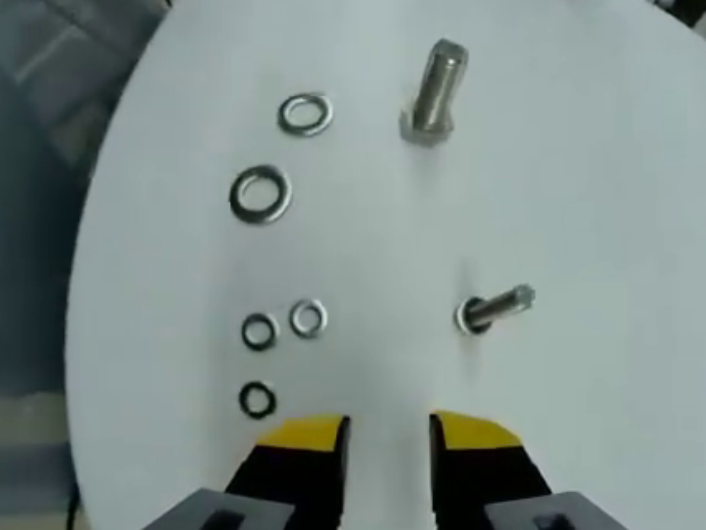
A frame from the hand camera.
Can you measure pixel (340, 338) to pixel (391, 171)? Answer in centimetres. 10cm
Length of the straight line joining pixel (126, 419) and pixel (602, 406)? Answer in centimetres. 27cm
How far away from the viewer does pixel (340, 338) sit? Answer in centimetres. 17cm
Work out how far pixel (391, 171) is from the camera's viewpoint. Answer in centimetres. 19cm
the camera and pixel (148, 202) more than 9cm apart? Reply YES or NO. YES
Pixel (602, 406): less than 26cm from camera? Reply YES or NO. YES
